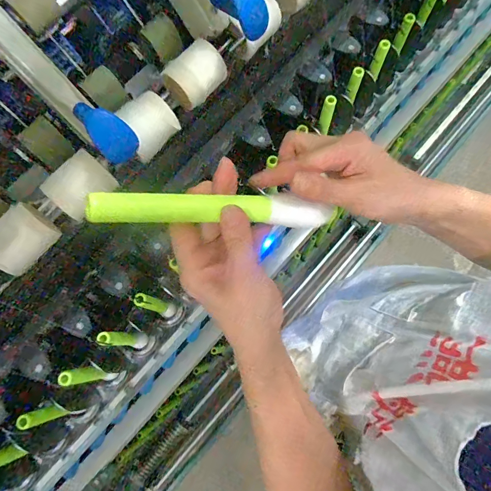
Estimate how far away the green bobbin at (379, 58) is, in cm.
59.3
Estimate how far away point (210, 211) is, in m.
0.248
